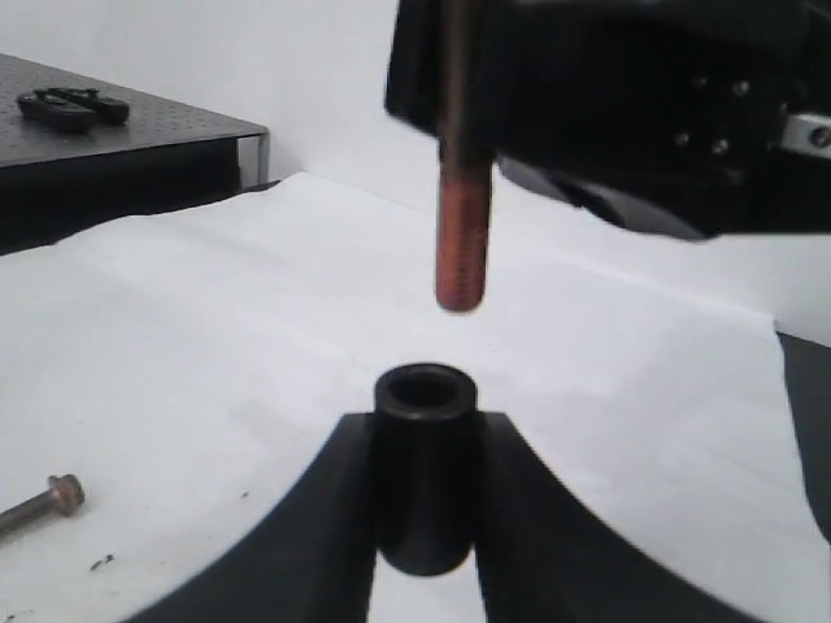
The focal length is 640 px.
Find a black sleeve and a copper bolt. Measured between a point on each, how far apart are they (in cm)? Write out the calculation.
Black sleeve: pixel (425, 487), depth ≈ 10.5 cm
Copper bolt: pixel (461, 248), depth ≈ 11.1 cm
Difference across the image ≈ 4.0 cm
Depth difference = 11.1 - 10.5 = 0.6 cm
Distance = sqrt(difference across the image^2 + depth difference^2) = sqrt(4.0^2 + 0.6^2) = 4.0 cm
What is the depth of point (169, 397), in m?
0.39
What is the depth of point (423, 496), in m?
0.11
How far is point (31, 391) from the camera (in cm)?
37.0
